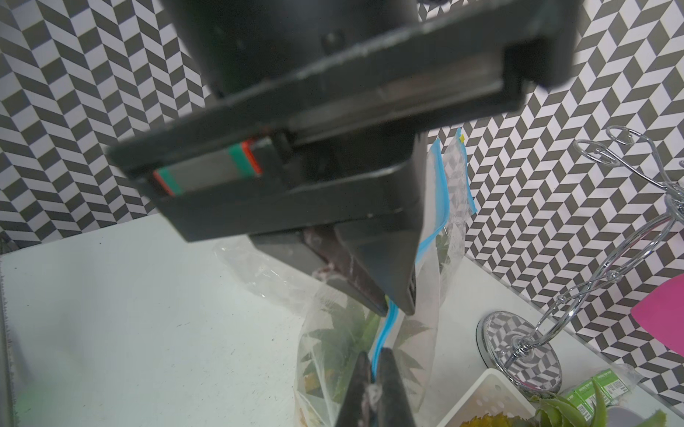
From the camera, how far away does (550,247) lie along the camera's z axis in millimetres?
486

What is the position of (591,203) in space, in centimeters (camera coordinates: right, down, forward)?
(44.9, -1.8, 42.3)

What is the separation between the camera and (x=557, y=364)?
0.399 meters

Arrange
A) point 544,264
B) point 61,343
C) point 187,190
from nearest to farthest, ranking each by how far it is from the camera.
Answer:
point 187,190, point 61,343, point 544,264

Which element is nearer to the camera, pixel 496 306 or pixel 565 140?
pixel 565 140

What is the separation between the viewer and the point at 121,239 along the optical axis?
0.454 m

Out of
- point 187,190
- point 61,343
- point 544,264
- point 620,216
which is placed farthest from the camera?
point 544,264

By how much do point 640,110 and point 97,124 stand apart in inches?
33.44

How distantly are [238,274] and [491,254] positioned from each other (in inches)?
21.78

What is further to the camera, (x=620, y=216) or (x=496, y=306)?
(x=496, y=306)

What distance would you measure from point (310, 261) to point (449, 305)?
0.496 meters

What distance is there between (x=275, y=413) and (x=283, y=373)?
4.3 cm

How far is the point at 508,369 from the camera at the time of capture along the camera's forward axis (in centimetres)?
38.5

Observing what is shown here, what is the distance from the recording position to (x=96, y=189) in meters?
0.475

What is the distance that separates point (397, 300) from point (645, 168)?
531mm

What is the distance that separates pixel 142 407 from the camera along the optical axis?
29.0cm

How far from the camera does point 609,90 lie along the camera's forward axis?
1.205 feet

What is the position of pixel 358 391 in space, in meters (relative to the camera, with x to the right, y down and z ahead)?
(0.004, 0.044, 0.064)

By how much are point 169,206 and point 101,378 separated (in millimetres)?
387

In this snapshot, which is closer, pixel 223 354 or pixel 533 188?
pixel 223 354

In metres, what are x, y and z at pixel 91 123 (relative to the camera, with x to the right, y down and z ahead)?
(-0.404, -0.134, 0.427)

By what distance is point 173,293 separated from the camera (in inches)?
15.64

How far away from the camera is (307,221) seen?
0.208 ft
